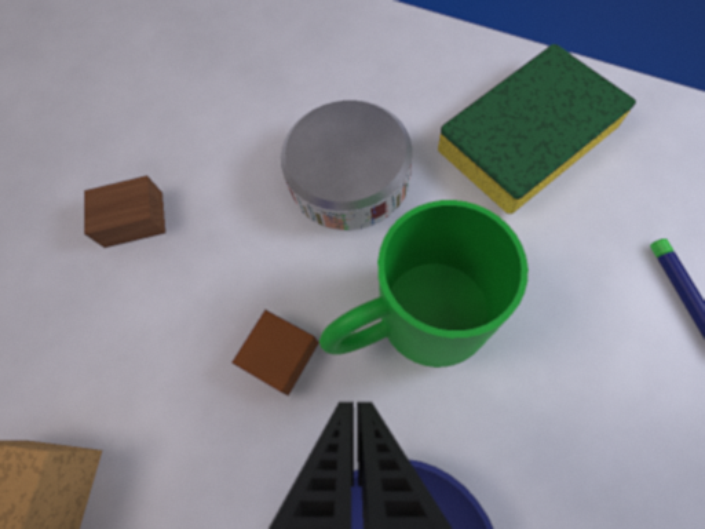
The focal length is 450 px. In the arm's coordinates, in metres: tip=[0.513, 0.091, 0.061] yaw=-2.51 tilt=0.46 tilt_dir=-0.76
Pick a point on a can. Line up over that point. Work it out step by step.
Can: at (347, 164)
Spot straight below the gripper: (367, 432)
Gap right in the image ≈ -0.010 m
Gap up in the image ≈ 0.156 m
Image right, in the arm's axes = (cos(yaw), sin(yaw)) = (cos(-2.51), sin(-2.51)) = (-0.807, -0.590)
Image up, in the arm's axes = (-sin(yaw), cos(yaw)) = (0.590, -0.807)
Move = gap right × image right + gap up × image up = -0.010 × (-0.807, -0.590) + 0.156 × (0.590, -0.807) = (0.100, -0.120) m
Goal = tip + move = (0.513, 0.091) + (0.100, -0.120) = (0.613, -0.029) m
Length of the move = √(0.100² + (-0.120)²) = 0.156 m
Lined up already (within 0.02 m)? 0.156 ≥ 0.02, so no
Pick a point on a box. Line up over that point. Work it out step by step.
Box: at (44, 484)
Spot straight below the gripper: (367, 432)
Gap right in the image ≈ -0.155 m
Gap up in the image ≈ -0.025 m
Image right, in the arm's axes = (cos(yaw), sin(yaw)) = (cos(-2.51), sin(-2.51)) = (-0.807, -0.590)
Image up, in the arm's axes = (-sin(yaw), cos(yaw)) = (0.590, -0.807)
Move = gap right × image right + gap up × image up = -0.155 × (-0.807, -0.590) + (-0.025) × (0.590, -0.807) = (0.110, 0.112) m
Goal = tip + move = (0.513, 0.091) + (0.110, 0.112) = (0.623, 0.203) m
Length of the move = √(0.110² + 0.112²) = 0.157 m
Lined up already (within 0.02 m)? 0.157 ≥ 0.02, so no
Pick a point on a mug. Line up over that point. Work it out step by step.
Mug: at (438, 285)
Spot straight below the gripper: (367, 432)
Gap right in the image ≈ 0.044 m
Gap up in the image ≈ 0.086 m
Image right, in the arm's axes = (cos(yaw), sin(yaw)) = (cos(-2.51), sin(-2.51)) = (-0.807, -0.590)
Image up, in the arm's axes = (-sin(yaw), cos(yaw)) = (0.590, -0.807)
Move = gap right × image right + gap up × image up = 0.044 × (-0.807, -0.590) + 0.086 × (0.590, -0.807) = (0.015, -0.095) m
Goal = tip + move = (0.513, 0.091) + (0.015, -0.095) = (0.528, -0.004) m
Length of the move = √(0.015² + (-0.095)²) = 0.096 m
Lined up already (within 0.02 m)? 0.096 ≥ 0.02, so no
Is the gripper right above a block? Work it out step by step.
Block: at (276, 351)
Spot straight below the gripper: (367, 432)
Gap right in the image ≈ -0.051 m
Gap up in the image ≈ 0.042 m
Image right, in the arm's axes = (cos(yaw), sin(yaw)) = (cos(-2.51), sin(-2.51)) = (-0.807, -0.590)
Image up, in the arm's axes = (-sin(yaw), cos(yaw)) = (0.590, -0.807)
Move = gap right × image right + gap up × image up = -0.051 × (-0.807, -0.590) + 0.042 × (0.590, -0.807) = (0.066, -0.004) m
Goal = tip + move = (0.513, 0.091) + (0.066, -0.004) = (0.579, 0.087) m
Length of the move = √(0.066² + (-0.004)²) = 0.066 m
Lined up (within 0.02 m)? 0.066 ≥ 0.02, so no
